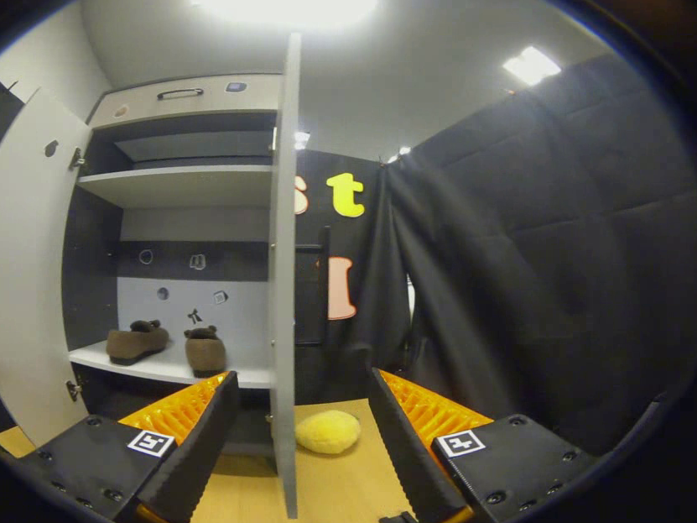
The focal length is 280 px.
### what is distance between the yellow soft ball at (326, 432) and pixel (247, 132)
Round it. Tell me briefly.
approx 95 centimetres

### Estimate the distance that separates pixel (286, 309) and pixel (187, 182). Round it. Tell me briefly.
Straight line: 51 centimetres.

### The yellow soft ball at (326, 432) is how far from the camera? Round it. Tell me briefly.
61 centimetres or so.

### Quick sanity check: pixel (363, 231) more than 100 centimetres out from the camera? (Y/N)
Y

### Is pixel (187, 182) less than 30 centimetres from the camera? (Y/N)
N

